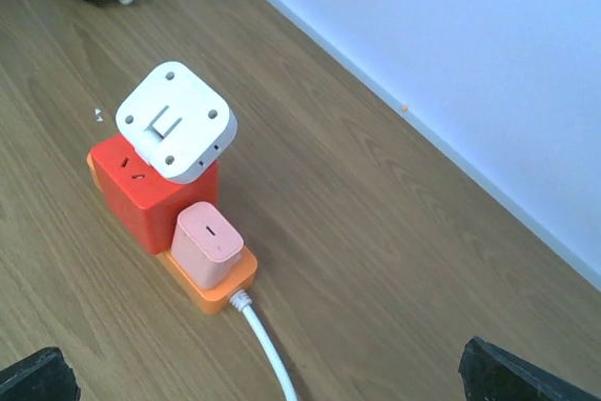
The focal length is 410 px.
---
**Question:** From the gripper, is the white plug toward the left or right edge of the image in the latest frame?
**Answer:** Left.

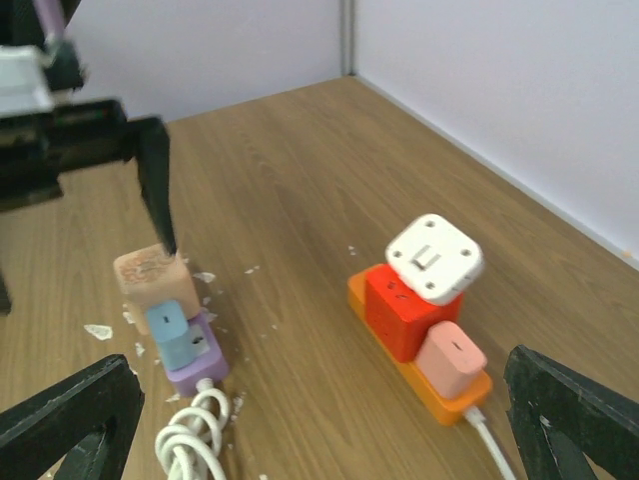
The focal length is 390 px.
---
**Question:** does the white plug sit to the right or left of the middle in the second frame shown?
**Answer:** Right.

